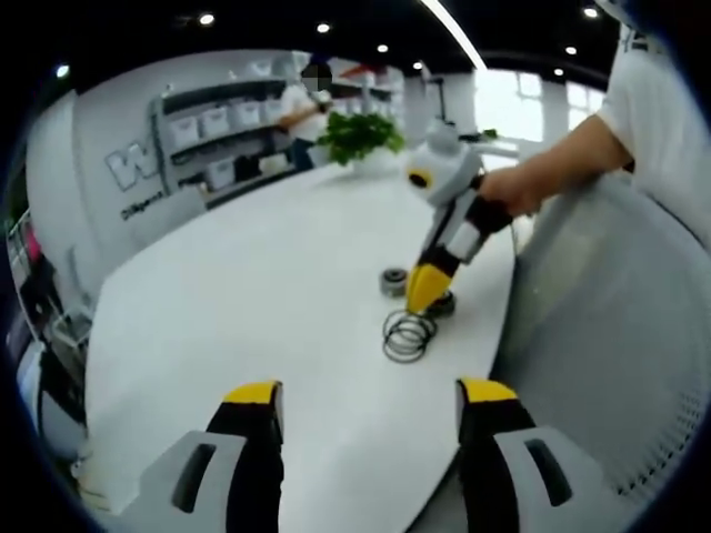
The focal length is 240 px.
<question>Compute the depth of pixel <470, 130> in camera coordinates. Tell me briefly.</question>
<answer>Looks like 3.83 m.</answer>
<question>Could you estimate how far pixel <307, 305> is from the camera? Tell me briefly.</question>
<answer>0.30 m from the camera.</answer>
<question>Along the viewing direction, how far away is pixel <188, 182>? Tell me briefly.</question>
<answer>Depth: 1.88 m.</answer>
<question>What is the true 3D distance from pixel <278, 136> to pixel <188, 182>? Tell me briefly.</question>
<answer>Around 1.27 m.</answer>
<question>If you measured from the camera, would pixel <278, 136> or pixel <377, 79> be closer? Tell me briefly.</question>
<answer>pixel <278, 136></answer>
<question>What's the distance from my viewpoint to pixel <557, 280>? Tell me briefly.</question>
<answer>About 0.22 m.</answer>
